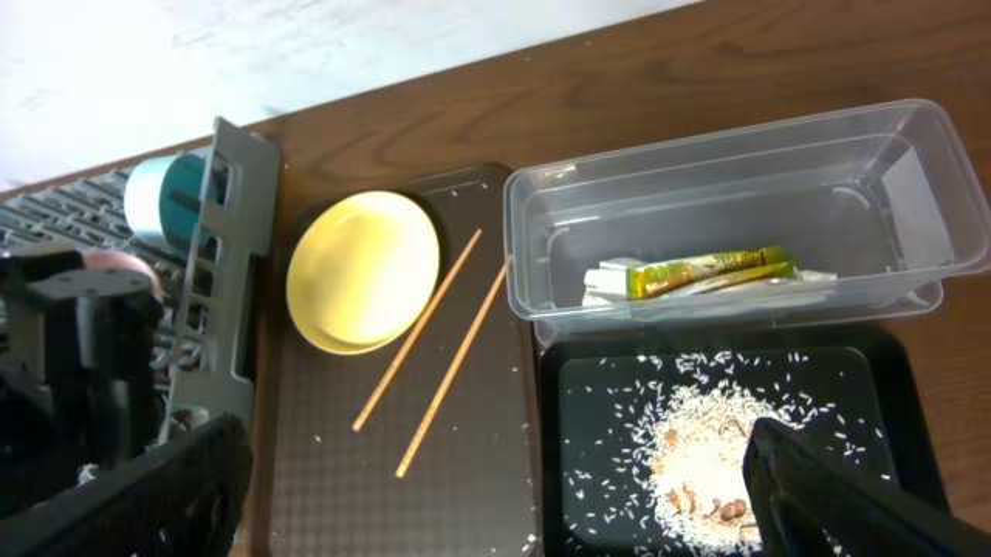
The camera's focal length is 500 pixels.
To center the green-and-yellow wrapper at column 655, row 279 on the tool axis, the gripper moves 14 cm to the right and 11 cm down.
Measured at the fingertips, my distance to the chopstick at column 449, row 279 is 44 cm.
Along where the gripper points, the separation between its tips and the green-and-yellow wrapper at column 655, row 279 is 32 cm.
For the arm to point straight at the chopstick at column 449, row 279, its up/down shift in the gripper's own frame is 15 cm down.
